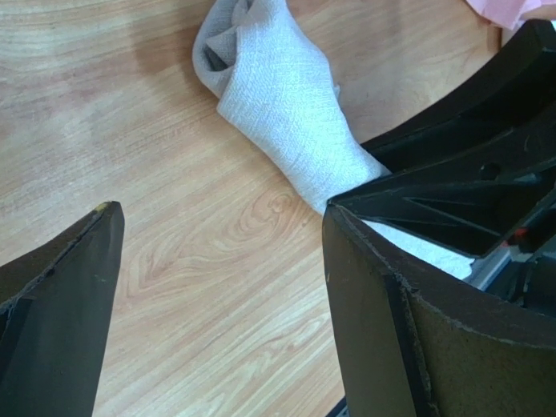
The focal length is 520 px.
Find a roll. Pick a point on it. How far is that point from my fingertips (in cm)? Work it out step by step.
Where the fingertips would meet: pixel (222, 218), depth ~ 14.9 cm
Roll: pixel (280, 93), depth ~ 22.0 cm
Forward = object depth - fingertip depth = 22.0 - 14.9 = 7.1 cm
Right of the fingertips ~ 2.4 cm
Down from the fingertips ~ -4.4 cm
Total distance = sqrt(forward**2 + right**2 + down**2) = sqrt(7.1**2 + 2.4**2 + (-4.4)**2) = 8.7 cm
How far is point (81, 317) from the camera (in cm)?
10.6
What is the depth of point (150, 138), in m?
0.23
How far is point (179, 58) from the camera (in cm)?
22.9
